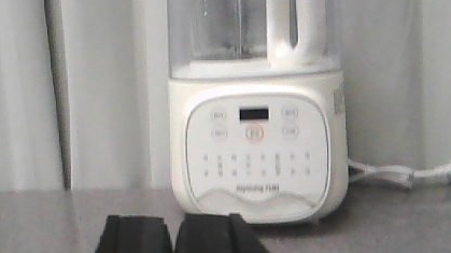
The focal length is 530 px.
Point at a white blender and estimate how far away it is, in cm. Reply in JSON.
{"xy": [261, 153], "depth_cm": 55.7}
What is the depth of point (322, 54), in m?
0.577
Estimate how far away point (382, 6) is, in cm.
70.9
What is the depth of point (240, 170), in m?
0.564
